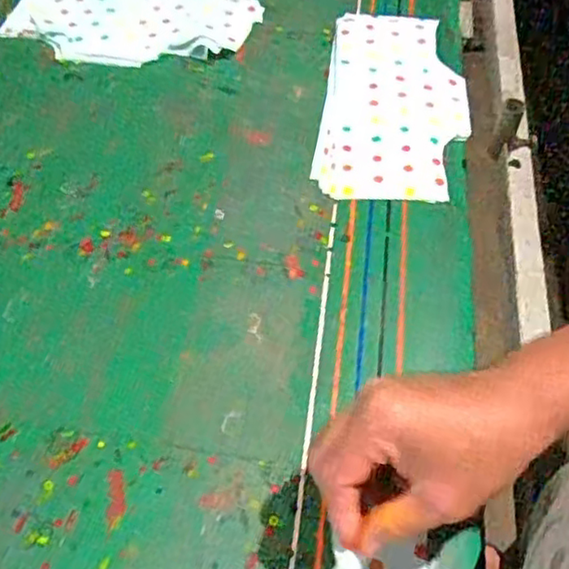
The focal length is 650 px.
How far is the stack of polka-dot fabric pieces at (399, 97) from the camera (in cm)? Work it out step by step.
Edges: (390, 15), (390, 201)
Physical size ≈ 19.0 cm
Size in the image = 201 - 15 = 186 px
Distance = focal length * physical size / size in the image = 650 * 19.0 / 186 = 66.4 cm
